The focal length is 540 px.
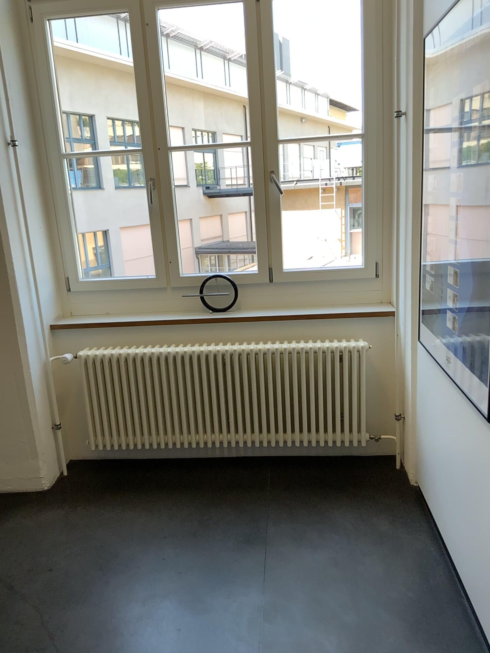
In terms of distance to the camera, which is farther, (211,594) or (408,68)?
(408,68)

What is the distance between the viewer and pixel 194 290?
3.26m

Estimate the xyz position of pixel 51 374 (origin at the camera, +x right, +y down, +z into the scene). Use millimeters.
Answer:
(-1132, 327, 3191)

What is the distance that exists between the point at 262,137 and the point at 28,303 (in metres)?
1.55

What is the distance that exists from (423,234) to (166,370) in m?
1.53

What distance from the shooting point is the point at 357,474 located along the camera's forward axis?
3004 millimetres

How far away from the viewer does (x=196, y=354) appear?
3004 mm

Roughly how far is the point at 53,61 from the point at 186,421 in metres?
2.15

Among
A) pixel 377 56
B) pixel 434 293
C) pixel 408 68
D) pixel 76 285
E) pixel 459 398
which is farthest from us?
pixel 76 285

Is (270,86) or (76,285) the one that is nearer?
(270,86)

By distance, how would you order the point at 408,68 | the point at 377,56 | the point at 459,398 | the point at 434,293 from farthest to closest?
the point at 377,56 > the point at 408,68 > the point at 434,293 > the point at 459,398

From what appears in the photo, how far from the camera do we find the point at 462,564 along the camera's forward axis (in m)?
2.04

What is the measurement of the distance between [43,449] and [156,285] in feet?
3.68

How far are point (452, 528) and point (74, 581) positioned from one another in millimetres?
1565

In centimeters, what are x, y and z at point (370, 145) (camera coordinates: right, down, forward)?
(69, -96, 299)

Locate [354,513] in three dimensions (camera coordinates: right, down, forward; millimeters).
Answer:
(540, 942, 2648)

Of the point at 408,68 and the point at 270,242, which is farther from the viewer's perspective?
the point at 270,242

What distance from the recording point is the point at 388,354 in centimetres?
305

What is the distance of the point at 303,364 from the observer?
9.78ft

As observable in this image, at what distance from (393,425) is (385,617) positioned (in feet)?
4.16

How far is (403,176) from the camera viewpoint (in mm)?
2545

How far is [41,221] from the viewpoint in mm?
3084

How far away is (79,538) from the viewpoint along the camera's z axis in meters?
2.58
